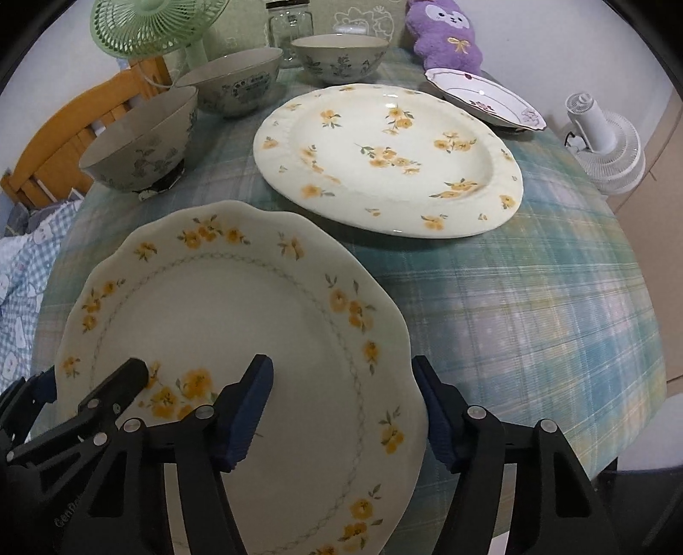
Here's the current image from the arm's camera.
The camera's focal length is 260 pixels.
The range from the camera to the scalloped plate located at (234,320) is 13.2 cm.
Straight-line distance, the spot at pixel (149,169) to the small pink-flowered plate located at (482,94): 44.3 cm.
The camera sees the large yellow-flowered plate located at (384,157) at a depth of 19.1 cm.
